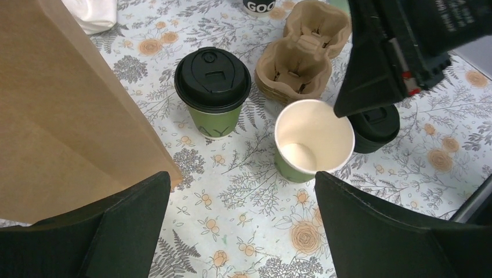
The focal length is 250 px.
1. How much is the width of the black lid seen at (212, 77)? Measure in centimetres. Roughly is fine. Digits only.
9
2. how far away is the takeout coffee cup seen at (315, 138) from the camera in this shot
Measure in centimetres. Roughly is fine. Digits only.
32
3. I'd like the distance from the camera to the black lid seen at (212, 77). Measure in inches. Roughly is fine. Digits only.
11
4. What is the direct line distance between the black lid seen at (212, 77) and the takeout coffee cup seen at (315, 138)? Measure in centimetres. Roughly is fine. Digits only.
15
